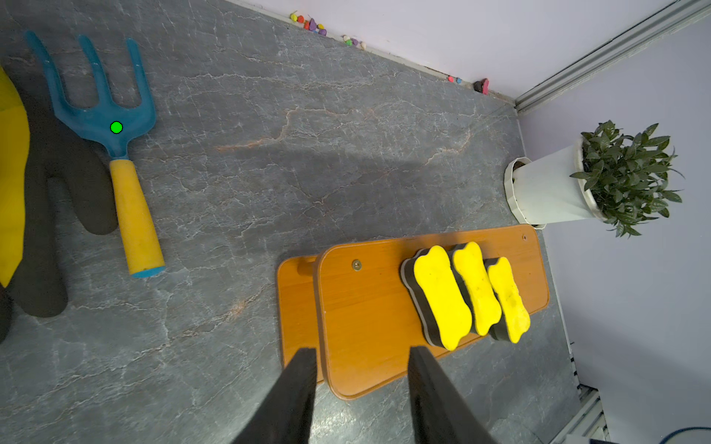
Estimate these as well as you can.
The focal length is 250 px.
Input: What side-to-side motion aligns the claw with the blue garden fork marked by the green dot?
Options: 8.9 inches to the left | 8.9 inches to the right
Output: 8.9 inches to the left
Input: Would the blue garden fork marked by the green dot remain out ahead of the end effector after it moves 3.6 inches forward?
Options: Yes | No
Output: Yes
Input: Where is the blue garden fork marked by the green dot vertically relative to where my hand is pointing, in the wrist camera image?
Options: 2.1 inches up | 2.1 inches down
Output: 2.1 inches up
